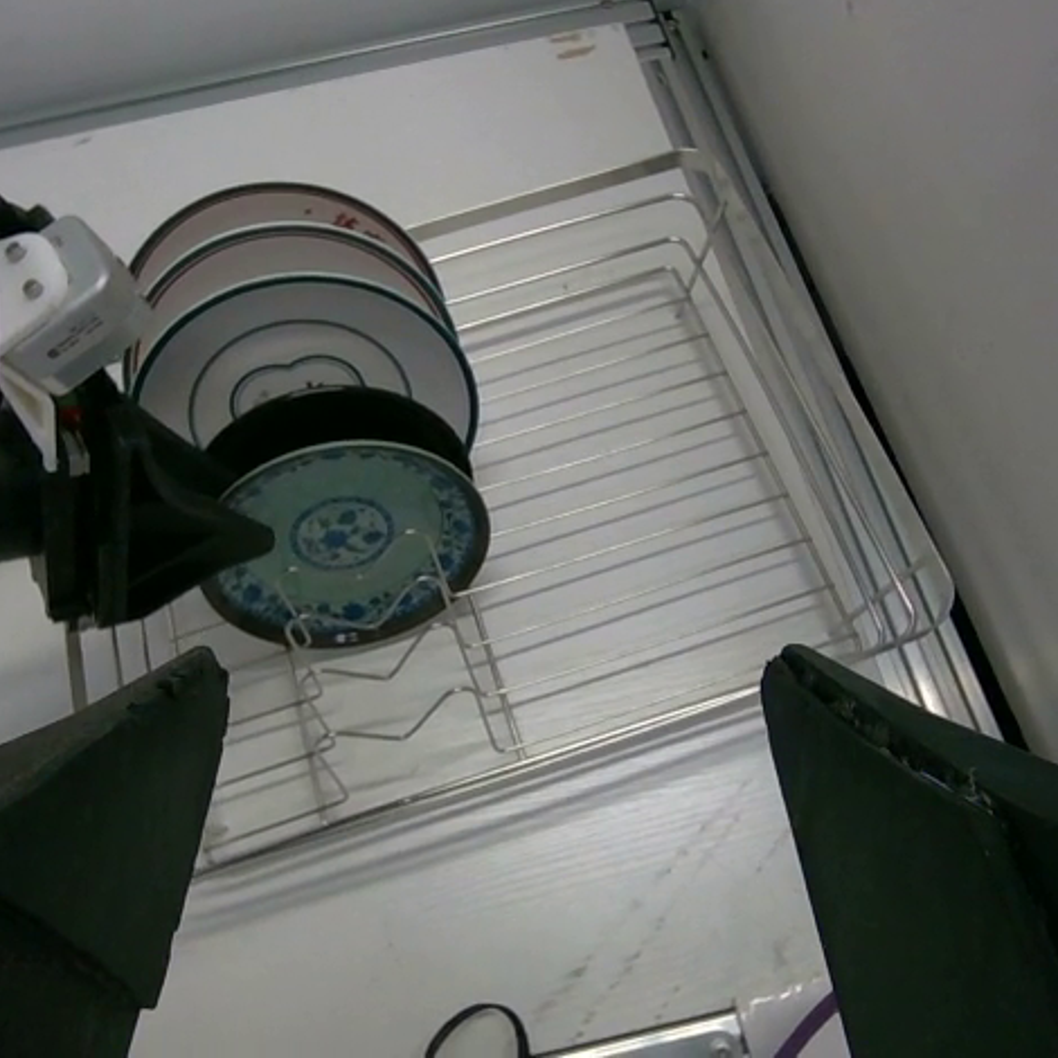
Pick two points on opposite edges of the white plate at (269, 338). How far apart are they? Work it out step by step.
Actual span ≈ 15.6 cm
Edges: (145, 361), (467, 361)
Span in the image = 467 - 145 = 322 px
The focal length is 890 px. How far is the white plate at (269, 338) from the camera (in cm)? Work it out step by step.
Distance = focal length * actual span / span in the image = 890 * 15.6 / 322 = 43.1 cm
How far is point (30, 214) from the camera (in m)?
0.274
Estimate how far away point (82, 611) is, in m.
0.345
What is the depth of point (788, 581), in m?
0.514
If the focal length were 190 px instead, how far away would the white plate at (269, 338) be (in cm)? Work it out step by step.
Distance = focal length * actual span / span in the image = 190 * 15.6 / 322 = 9.2 cm
